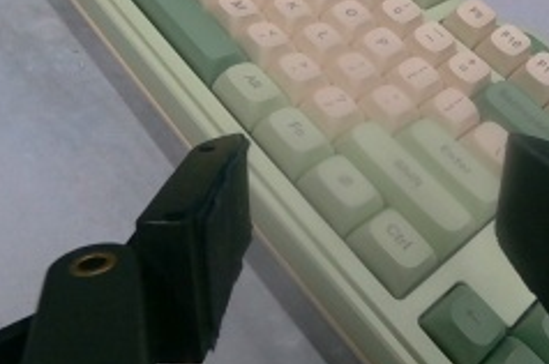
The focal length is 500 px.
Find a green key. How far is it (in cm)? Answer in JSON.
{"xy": [464, 325], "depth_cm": 13.2}
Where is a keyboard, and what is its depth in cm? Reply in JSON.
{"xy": [298, 35], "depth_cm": 19.1}
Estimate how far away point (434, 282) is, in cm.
14.5
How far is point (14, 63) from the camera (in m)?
0.18
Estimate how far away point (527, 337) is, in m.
0.14
